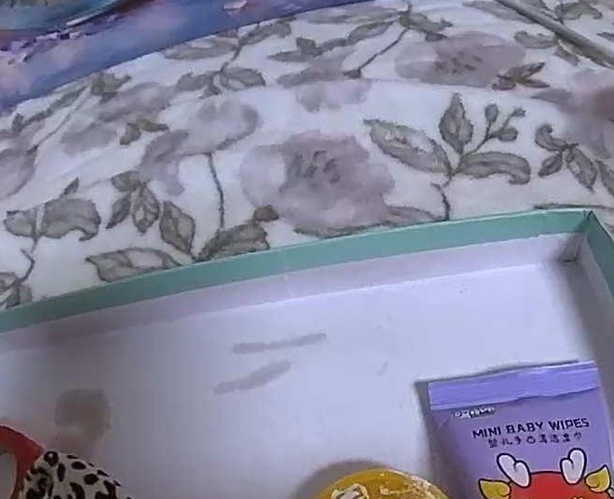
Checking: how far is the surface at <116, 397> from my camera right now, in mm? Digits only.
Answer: 223
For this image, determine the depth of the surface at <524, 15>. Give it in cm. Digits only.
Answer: 34.9
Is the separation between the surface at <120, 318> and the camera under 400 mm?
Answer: yes
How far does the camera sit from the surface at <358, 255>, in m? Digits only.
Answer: 0.220
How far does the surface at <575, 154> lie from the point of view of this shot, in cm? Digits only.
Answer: 26.2
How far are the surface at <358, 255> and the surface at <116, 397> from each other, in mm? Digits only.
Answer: 114
